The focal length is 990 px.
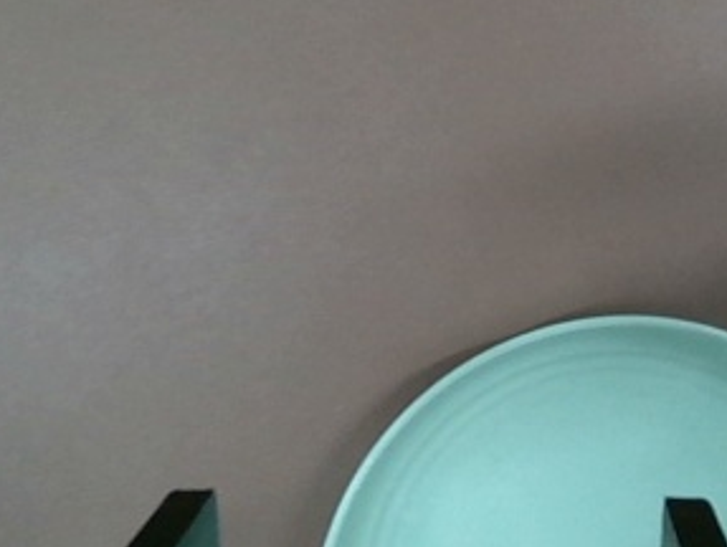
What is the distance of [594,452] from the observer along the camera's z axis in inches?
13.19

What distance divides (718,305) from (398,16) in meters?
0.15

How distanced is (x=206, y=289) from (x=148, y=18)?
0.310 feet

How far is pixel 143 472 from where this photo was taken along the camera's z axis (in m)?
0.35

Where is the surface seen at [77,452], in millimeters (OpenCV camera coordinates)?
(-95, 59, 354)

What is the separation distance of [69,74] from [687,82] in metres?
0.21

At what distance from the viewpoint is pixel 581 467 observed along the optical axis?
1.102ft

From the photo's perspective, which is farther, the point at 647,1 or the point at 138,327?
the point at 138,327

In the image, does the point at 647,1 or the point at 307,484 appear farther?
the point at 307,484

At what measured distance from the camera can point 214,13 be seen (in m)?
0.34

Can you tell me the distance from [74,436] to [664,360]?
20.1 cm

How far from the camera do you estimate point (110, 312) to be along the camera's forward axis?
0.35 metres

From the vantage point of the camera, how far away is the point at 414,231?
1.113 feet

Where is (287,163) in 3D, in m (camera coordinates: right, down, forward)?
(-0.025, -0.038, 0.341)

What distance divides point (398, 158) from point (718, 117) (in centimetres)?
11.2

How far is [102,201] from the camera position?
1.139 ft

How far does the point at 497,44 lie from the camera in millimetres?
332

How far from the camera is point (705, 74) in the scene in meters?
0.33

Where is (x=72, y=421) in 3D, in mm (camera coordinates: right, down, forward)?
(-97, 49, 353)

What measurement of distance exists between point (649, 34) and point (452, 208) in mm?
92

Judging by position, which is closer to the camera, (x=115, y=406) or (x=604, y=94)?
(x=604, y=94)
